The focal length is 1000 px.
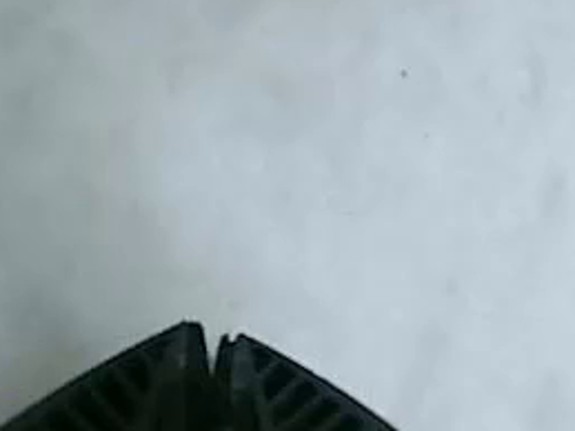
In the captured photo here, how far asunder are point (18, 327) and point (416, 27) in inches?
3.03

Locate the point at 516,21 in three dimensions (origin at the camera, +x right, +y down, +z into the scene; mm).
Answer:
(37, -32, 164)

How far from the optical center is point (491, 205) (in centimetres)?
16.3

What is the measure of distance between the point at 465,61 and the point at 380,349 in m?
0.048

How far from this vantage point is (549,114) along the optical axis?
16.5 cm

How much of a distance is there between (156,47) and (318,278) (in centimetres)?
4.3

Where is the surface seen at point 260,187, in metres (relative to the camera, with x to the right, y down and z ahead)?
(-0.004, -0.004, 0.153)

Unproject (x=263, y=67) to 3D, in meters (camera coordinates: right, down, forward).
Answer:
(-0.004, -0.023, 0.154)

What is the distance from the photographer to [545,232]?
0.541 feet

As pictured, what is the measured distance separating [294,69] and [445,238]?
36 mm

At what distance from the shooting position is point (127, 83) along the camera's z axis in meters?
0.149

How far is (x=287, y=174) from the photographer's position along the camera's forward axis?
15.5 cm

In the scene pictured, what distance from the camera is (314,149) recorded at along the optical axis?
6.11 inches

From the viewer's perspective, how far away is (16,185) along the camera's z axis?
0.472 ft

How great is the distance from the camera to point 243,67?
0.502 ft

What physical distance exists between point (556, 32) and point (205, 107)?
0.197 ft

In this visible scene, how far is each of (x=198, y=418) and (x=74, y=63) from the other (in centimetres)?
5.8

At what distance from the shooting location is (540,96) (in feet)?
0.541
